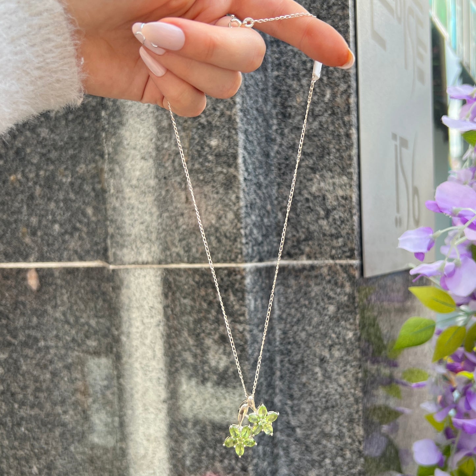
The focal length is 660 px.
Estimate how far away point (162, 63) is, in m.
0.276
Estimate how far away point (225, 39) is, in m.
0.255
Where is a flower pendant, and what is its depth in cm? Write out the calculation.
Pixel: (252, 429)
Edges: (233, 447), (265, 406)
Size in pixels = sqrt((265 - 233)**2 + (447 - 406)**2) = 52 px
Real size ~ 2.4 cm
Distance from the camera = focal length * real size / size in pixels = 660 * 2.4 / 52 = 30.5 cm
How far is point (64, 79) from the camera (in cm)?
29.3
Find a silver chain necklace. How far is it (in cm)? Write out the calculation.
Pixel: (258, 412)
Edges: (238, 456), (262, 19)
Size in pixels = sqrt((262 - 238)**2 + (456 - 19)**2) = 438 px
Real size ~ 20.4 cm
Distance from the camera = focal length * real size / size in pixels = 660 * 20.4 / 438 = 30.7 cm
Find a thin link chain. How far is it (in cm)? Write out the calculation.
Pixel: (282, 235)
Edges: (244, 395), (267, 18)
Size in pixels = sqrt((267 - 244)**2 + (395 - 18)**2) = 378 px
Real size ~ 19.2 cm
Distance from the camera = focal length * real size / size in pixels = 660 * 19.2 / 378 = 33.5 cm
